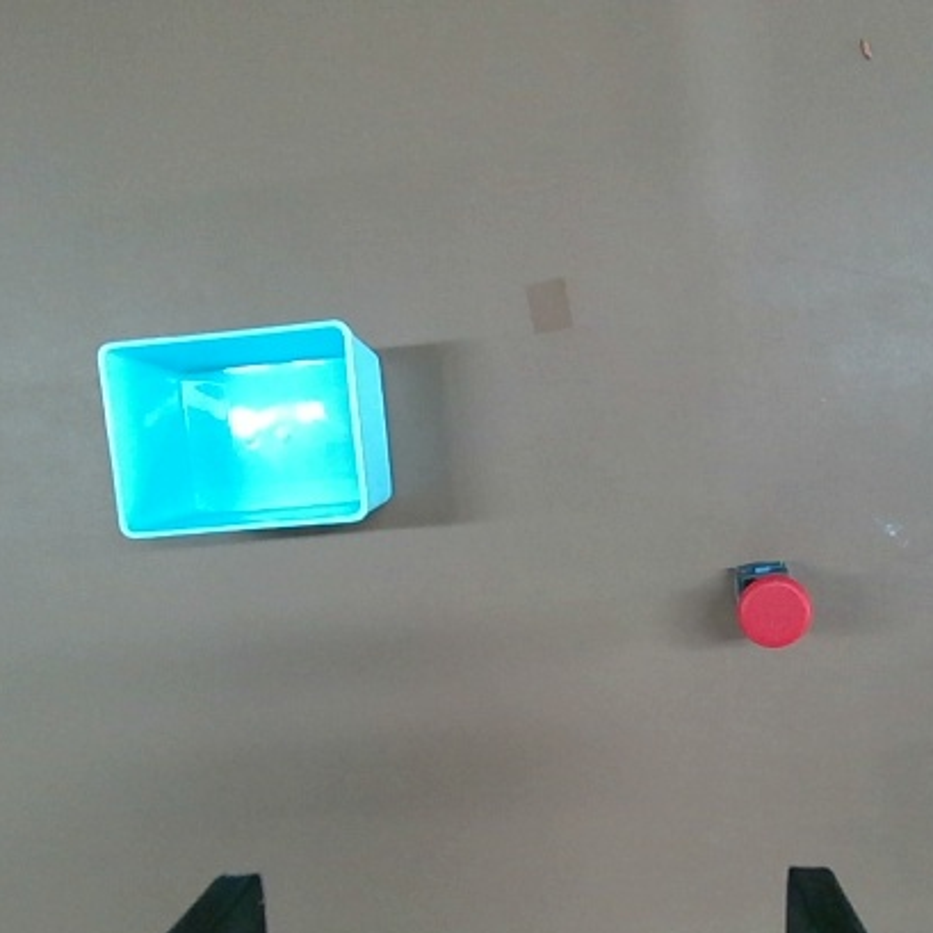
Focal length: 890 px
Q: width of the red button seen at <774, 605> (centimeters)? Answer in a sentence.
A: A grasp on the red button seen at <774, 605> requires a jaw opening of about 3.8 cm.
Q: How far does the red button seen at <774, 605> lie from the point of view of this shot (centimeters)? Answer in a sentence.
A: Looking through the camera, the red button seen at <774, 605> is about 46.5 cm away.
